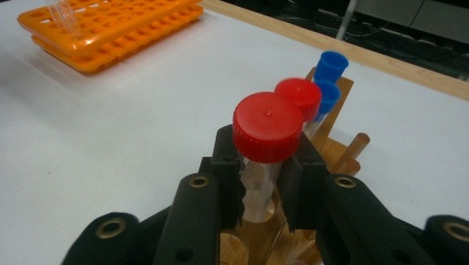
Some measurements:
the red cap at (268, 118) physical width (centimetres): 2
